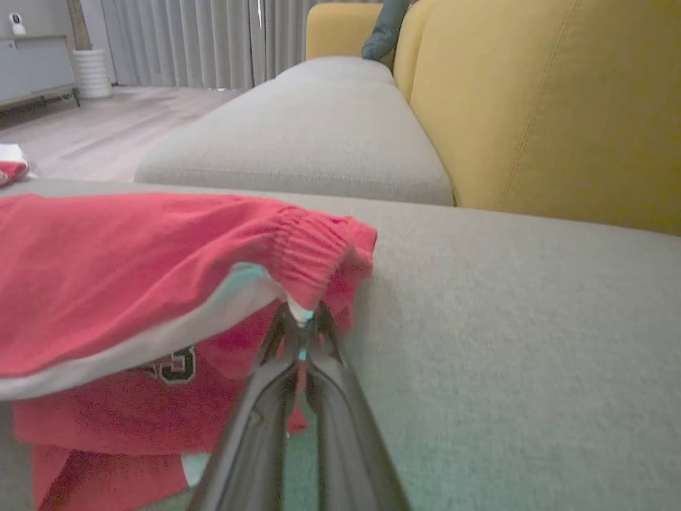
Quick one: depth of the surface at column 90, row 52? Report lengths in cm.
271.0 centimeters or so.
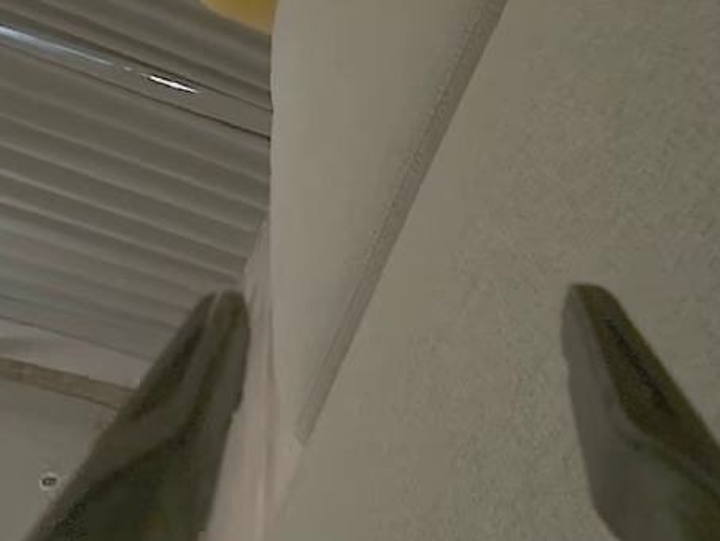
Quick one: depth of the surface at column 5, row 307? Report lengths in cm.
432.5 centimeters or so.
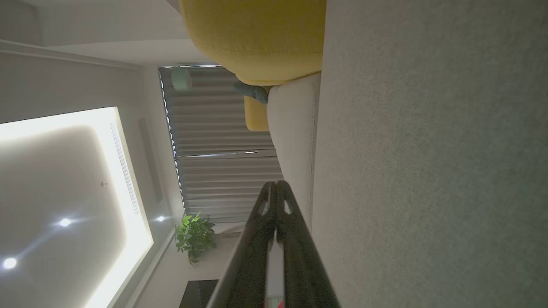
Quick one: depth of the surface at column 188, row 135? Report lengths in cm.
385.5 centimeters or so.
